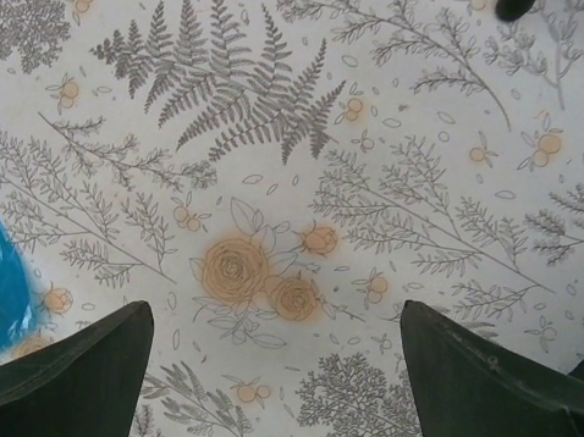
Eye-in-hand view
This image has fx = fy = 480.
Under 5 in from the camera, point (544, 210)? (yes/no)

No.

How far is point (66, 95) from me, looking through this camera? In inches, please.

12.0 in.

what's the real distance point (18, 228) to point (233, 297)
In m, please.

0.146 m.

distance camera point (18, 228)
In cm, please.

30.3 cm.

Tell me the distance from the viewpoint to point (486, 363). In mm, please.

94 mm.

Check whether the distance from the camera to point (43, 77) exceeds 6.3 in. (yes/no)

Yes.

